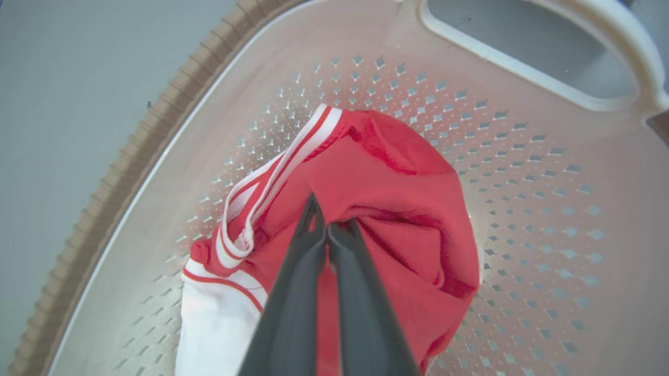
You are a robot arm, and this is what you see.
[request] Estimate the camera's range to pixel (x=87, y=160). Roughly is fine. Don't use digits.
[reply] ten inches
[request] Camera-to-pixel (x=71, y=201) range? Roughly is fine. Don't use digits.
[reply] ten inches
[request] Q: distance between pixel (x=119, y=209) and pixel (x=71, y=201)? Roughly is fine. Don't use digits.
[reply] nine inches
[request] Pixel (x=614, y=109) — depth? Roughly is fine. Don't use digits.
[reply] four inches
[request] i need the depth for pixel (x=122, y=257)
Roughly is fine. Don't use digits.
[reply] five inches
